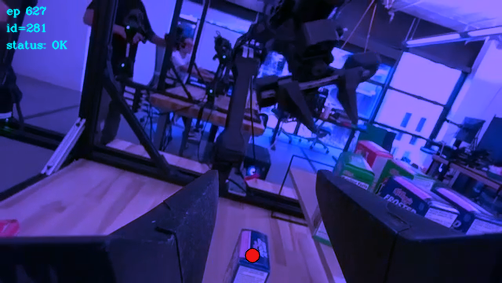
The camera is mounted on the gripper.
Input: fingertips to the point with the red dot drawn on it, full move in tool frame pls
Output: Move the gripper 6 mm left, 201 mm down and 158 mm forward.
